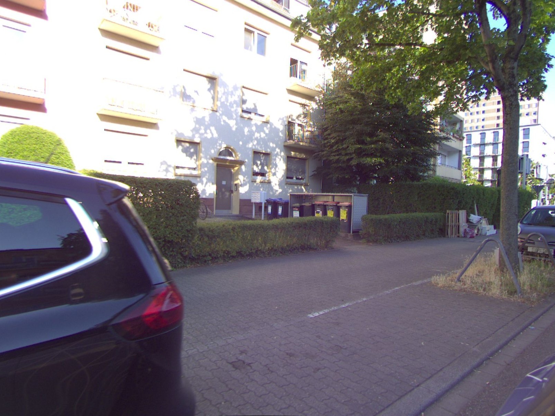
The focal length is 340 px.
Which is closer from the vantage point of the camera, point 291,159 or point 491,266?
point 491,266

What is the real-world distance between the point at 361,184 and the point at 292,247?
1051 centimetres

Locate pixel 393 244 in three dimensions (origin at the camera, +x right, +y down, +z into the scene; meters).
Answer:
(3.71, 1.12, 11.27)

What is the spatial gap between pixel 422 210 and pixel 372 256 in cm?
865

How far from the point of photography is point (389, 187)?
17340 millimetres

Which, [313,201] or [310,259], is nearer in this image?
[310,259]

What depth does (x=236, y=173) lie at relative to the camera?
1669 cm

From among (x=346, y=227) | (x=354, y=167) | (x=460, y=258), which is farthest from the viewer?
(x=354, y=167)

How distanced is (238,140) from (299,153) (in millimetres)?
4228

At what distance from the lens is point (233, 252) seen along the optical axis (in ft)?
25.4

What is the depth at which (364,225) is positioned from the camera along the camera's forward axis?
1170 centimetres

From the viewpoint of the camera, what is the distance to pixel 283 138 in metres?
18.5

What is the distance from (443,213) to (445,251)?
5.13m

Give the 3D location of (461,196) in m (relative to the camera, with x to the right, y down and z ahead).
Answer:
(8.18, -0.51, 15.75)

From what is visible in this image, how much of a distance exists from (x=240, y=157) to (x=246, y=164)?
1.64ft

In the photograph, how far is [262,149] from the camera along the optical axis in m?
17.5

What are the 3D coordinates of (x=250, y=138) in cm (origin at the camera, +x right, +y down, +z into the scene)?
(-134, -331, 1696)

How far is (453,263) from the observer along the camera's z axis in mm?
8314

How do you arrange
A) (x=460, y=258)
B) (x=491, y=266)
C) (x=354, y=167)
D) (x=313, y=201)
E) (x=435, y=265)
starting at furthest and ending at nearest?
(x=354, y=167)
(x=313, y=201)
(x=460, y=258)
(x=435, y=265)
(x=491, y=266)

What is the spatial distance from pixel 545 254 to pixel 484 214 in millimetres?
10874

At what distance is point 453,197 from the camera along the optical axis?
51.0ft

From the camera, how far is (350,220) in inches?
480

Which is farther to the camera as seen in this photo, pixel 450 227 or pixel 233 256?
pixel 450 227
